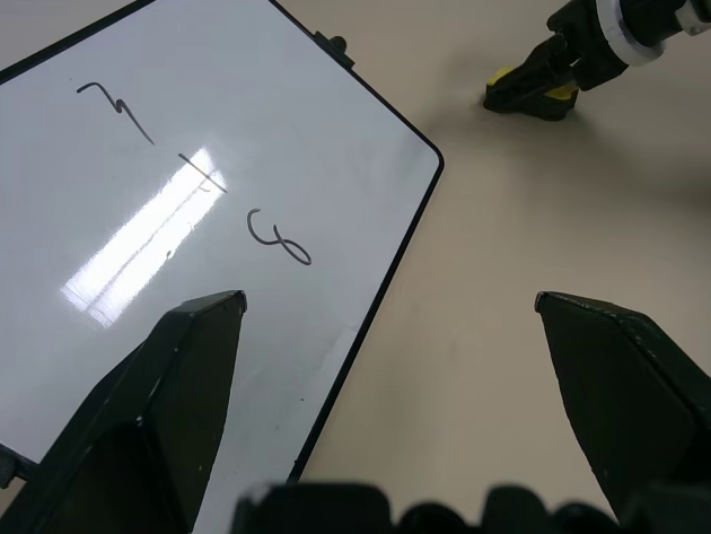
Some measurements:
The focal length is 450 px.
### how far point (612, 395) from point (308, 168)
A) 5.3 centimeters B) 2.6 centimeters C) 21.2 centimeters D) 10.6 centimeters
C

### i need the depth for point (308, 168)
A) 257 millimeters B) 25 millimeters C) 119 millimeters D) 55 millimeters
A

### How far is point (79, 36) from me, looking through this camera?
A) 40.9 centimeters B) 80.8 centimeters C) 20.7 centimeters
C

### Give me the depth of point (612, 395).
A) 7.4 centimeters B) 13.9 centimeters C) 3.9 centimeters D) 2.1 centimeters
A

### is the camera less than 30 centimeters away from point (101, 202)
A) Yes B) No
A

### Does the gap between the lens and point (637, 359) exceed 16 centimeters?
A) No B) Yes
A

